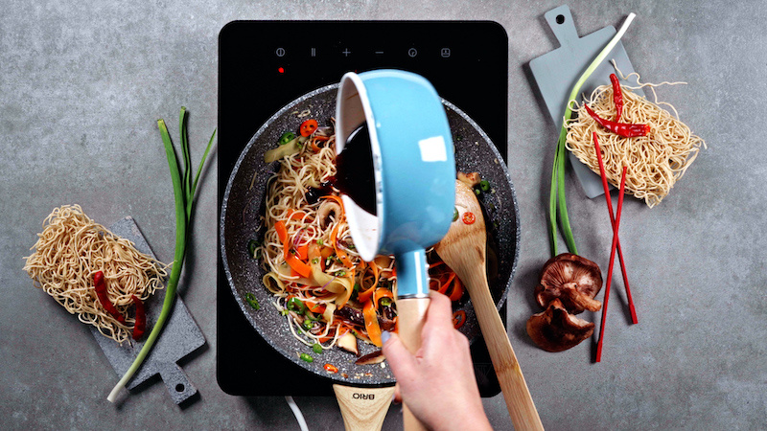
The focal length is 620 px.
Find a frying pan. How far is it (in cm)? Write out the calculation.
Pixel: (253, 208)
Endpoints: (221, 254), (515, 205)
Size in the image = √((515 - 221)² + (254 - 205)²) = 298 px
True size ≈ 28.4 cm
Distance from the camera = focal length · true size / size in the image = 620 · 28.4 / 298 = 59.1 cm
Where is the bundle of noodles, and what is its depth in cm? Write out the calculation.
Pixel: (85, 259)
Endpoints: (37, 234), (145, 299)
Size in the image = √((145 - 37)² + (299 - 234)²) = 126 px
True size ≈ 13.3 cm
Distance from the camera = focal length · true size / size in the image = 620 · 13.3 / 126 = 65.4 cm
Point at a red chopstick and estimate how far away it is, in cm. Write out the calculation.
Pixel: (610, 267)
Endpoints: (596, 361), (625, 168)
Size in the image = √((625 - 596)² + (361 - 168)²) = 195 px
True size ≈ 20.8 cm
Distance from the camera = focal length · true size / size in the image = 620 · 20.8 / 195 = 66.1 cm
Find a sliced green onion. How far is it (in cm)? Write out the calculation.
Pixel: (181, 233)
Endpoints: (112, 399), (184, 109)
Size in the image = √((184 - 112)² + (399 - 109)²) = 299 px
True size ≈ 32.1 cm
Distance from the camera = focal length · true size / size in the image = 620 · 32.1 / 299 = 66.6 cm
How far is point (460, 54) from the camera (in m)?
0.64
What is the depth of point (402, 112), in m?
0.40
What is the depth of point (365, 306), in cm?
59.8
